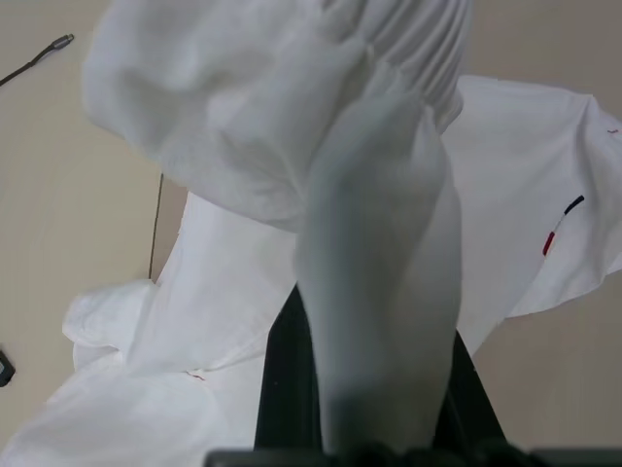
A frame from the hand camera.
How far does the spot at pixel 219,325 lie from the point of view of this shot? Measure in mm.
208 mm.
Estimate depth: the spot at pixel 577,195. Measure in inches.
7.6 in.
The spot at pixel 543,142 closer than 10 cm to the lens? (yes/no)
No.
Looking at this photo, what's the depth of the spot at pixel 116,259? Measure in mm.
308 mm.
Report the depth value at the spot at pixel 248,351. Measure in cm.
20.5 cm.
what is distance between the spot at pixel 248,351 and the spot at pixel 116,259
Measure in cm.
16.6 cm.
